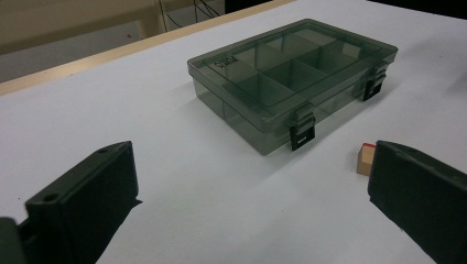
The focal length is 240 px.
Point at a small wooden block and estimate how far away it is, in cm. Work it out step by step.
Position in the image: (367, 151)
Opposite edges: (362, 174), (368, 143)
Size in the image = sqrt((368 - 362)**2 + (174 - 143)**2) = 32 px
Actual size ~ 2.8 cm
Depth = focal length * actual size / size in the image = 240 * 2.8 / 32 = 21.0 cm
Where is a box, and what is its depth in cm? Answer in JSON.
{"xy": [285, 92], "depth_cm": 22.3}
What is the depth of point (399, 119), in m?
0.251
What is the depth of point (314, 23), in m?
0.332
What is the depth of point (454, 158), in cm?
21.0
